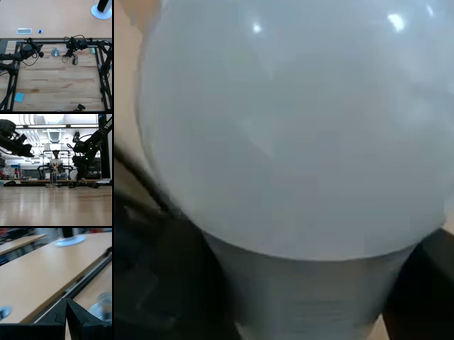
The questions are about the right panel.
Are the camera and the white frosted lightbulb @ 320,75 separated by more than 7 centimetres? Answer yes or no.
No
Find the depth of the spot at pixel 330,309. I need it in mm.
75 millimetres
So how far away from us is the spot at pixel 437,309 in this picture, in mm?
76 millimetres
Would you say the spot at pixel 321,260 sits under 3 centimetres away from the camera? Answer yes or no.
No
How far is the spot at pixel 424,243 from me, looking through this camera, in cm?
8.4 centimetres
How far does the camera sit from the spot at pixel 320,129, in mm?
58 millimetres
